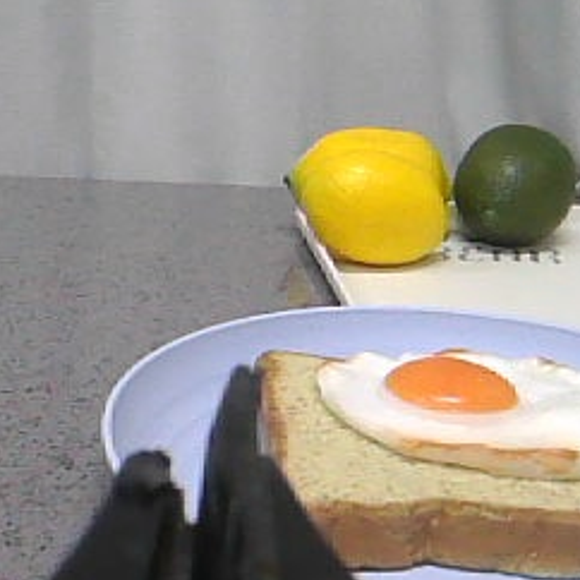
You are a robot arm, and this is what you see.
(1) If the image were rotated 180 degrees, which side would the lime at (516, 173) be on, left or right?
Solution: left
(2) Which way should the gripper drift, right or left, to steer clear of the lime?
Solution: left
